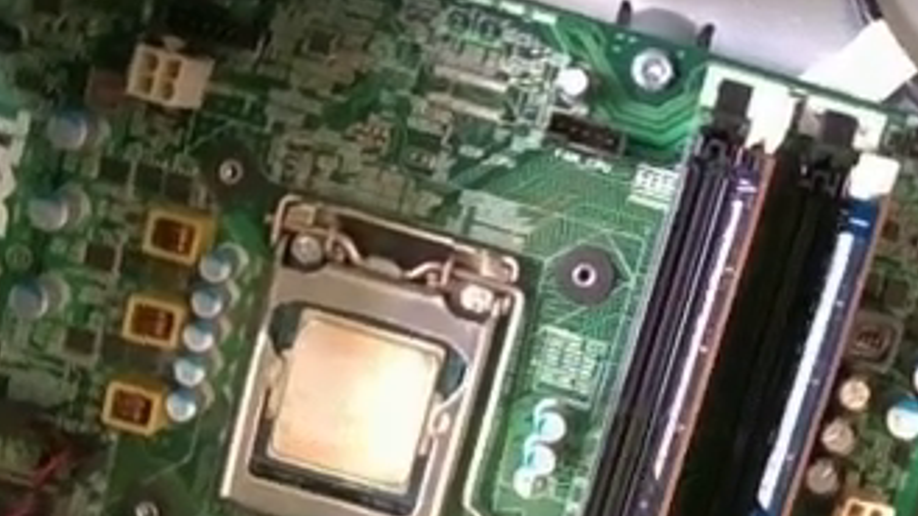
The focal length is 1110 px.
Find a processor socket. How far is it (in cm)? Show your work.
Position in the image: (389, 322)
Edge pixels: (253, 359), (494, 409)
Size in the image = √((494 - 253)² + (409 - 359)²) = 246 px
True size ≈ 5.0 cm
Depth = focal length × true size / size in the image = 1110 × 5.0 / 246 = 22.6 cm
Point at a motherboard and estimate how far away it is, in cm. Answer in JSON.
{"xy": [333, 294], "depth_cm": 22.2}
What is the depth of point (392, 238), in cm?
22.3
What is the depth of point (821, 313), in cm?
20.3
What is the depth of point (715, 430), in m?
0.215
